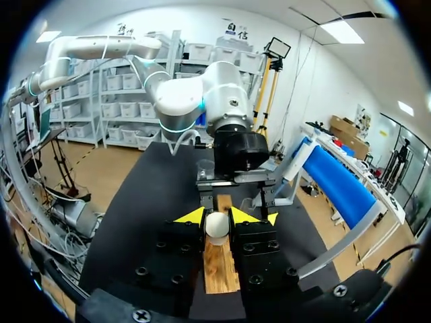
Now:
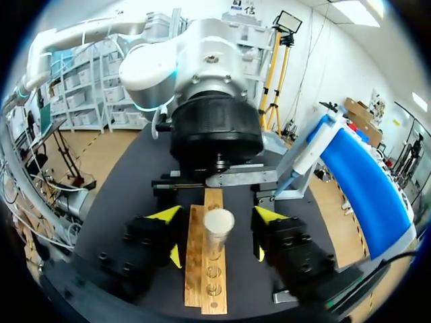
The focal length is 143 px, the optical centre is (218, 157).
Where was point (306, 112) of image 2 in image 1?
[293, 133]
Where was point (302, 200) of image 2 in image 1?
[292, 206]
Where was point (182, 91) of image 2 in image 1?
[213, 122]
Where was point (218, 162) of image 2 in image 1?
[247, 164]
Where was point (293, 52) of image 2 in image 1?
[281, 75]
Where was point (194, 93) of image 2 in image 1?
[222, 124]
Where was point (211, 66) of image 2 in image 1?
[234, 108]
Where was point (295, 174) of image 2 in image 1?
[285, 181]
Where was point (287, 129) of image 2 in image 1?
[275, 149]
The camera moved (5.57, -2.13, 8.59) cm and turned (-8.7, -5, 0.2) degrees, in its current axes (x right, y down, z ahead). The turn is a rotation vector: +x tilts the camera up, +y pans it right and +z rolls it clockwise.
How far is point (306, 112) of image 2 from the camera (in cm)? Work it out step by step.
In image 1: (293, 133)
Lens distortion: too large to triangulate
Estimated depth ≈ 226.3 cm
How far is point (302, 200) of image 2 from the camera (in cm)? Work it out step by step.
In image 1: (292, 206)
Lens distortion: too large to triangulate
Estimated depth ≈ 37.6 cm
